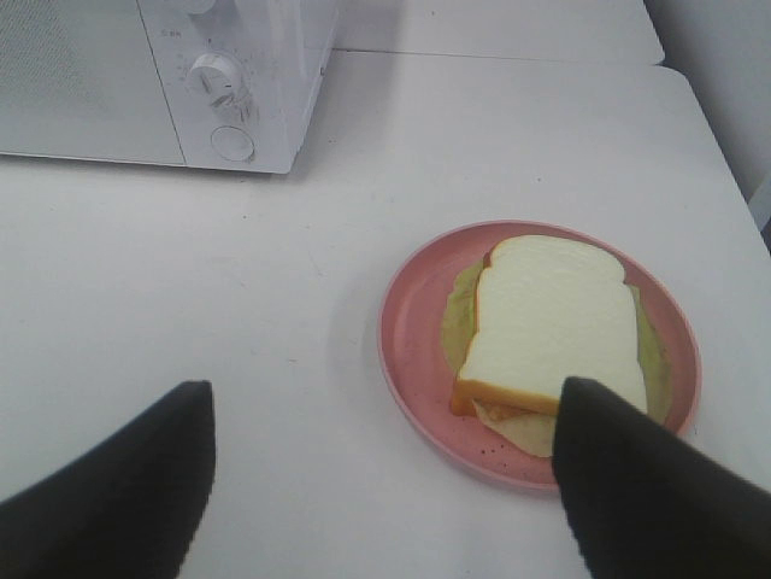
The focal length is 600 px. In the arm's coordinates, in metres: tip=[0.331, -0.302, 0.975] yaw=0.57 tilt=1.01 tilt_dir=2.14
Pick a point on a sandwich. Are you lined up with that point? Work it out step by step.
Sandwich: at (549, 333)
Going straight down, the gripper lands: below the picture
Offset right in the picture ≈ 0.110 m
Offset up in the picture ≈ 0.142 m
Picture right, in the arm's axes = (cos(yaw), sin(yaw)) = (cos(0.57), sin(0.57)) = (0.842, 0.540)
Picture up, in the arm's axes = (-sin(yaw), cos(yaw)) = (-0.540, 0.842)
Move = offset right × picture right + offset up × picture up = 0.110 × (0.842, 0.540) + 0.142 × (-0.540, 0.842) = (0.016, 0.179) m
New position = tip + move = (0.331, -0.302) + (0.016, 0.179) = (0.347, -0.123) m
Distance to move = √(0.016² + 0.179²) = 0.180 m
Lined up (within 0.02 m)? 0.180 ≥ 0.02, so no
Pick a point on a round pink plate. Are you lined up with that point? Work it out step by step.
Round pink plate: at (410, 326)
Going straight down, the gripper lands: below the picture
Offset right in the picture ≈ 0.028 m
Offset up in the picture ≈ 0.176 m
Picture right, in the arm's axes = (cos(yaw), sin(yaw)) = (cos(0.57), sin(0.57)) = (0.842, 0.540)
Picture up, in the arm's axes = (-sin(yaw), cos(yaw)) = (-0.540, 0.842)
Move = offset right × picture right + offset up × picture up = 0.028 × (0.842, 0.540) + 0.176 × (-0.540, 0.842) = (-0.071, 0.163) m
New position = tip + move = (0.331, -0.302) + (-0.071, 0.163) = (0.260, -0.139) m
Distance to move = √((-0.071)² + 0.163²) = 0.178 m
Lined up (within 0.02 m)? 0.178 ≥ 0.02, so no
